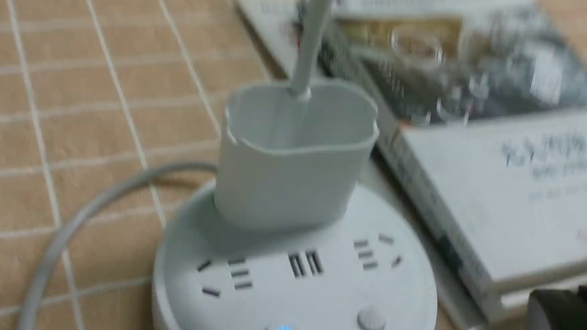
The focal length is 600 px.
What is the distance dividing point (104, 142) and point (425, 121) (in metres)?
0.204

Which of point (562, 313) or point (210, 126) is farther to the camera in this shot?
point (210, 126)

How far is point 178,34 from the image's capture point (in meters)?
0.478

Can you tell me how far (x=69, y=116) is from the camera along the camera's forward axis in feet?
1.321

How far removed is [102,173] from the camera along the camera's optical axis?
0.374 metres

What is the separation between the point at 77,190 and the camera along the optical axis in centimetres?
36.2

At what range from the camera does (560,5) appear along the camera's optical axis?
1.985 ft

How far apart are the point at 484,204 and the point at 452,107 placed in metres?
0.086

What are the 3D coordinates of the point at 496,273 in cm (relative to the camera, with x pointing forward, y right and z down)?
(30.7, 10.6, 5.7)

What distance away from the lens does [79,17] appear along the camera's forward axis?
47.6 centimetres

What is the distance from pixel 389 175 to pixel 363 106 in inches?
4.72

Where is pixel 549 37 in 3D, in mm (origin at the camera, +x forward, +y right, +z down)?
(488, 211, -106)

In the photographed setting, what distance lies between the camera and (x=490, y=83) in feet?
1.418

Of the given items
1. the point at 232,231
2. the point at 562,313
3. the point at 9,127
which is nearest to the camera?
the point at 562,313

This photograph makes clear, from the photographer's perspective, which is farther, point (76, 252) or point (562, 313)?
point (76, 252)

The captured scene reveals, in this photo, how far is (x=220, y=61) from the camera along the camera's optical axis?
1.512 ft

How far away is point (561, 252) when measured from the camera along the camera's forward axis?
0.328 m

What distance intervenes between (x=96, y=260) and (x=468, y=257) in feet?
0.652

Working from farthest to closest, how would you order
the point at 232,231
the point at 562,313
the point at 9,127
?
the point at 9,127 → the point at 232,231 → the point at 562,313

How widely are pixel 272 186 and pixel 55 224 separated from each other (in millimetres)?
137

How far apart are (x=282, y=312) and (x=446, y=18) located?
30.3cm

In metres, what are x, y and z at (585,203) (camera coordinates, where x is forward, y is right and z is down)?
(0.361, 0.181, 0.024)

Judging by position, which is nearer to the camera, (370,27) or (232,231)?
(232,231)
